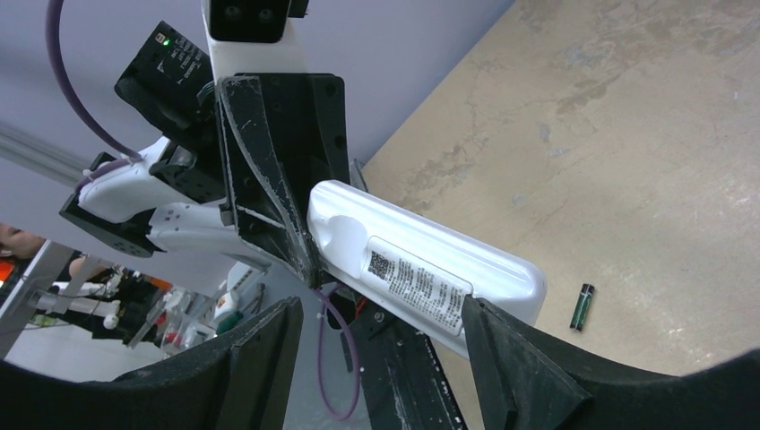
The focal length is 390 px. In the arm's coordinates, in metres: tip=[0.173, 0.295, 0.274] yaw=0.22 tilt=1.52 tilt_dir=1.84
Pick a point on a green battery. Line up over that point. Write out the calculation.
Green battery: at (587, 291)
Where the gripper would land: (430, 313)
Error right in the image ≈ 0.004 m
Error up in the image ≈ 0.097 m
Image right, in the arm's axes = (cos(yaw), sin(yaw)) = (cos(0.22), sin(0.22)) = (0.976, 0.218)
Image up, in the arm's axes = (-sin(yaw), cos(yaw)) = (-0.218, 0.976)
Move = error right · image right + error up · image up = 0.004 · (0.976, 0.218) + 0.097 · (-0.218, 0.976) = (-0.017, 0.096) m
Target = tip + move = (0.173, 0.295) + (-0.017, 0.096) = (0.156, 0.391) m
Distance to move = √((-0.017)² + 0.096²) = 0.097 m
Lined up to begin with (within 0.02 m)? 0.097 ≥ 0.02, so no
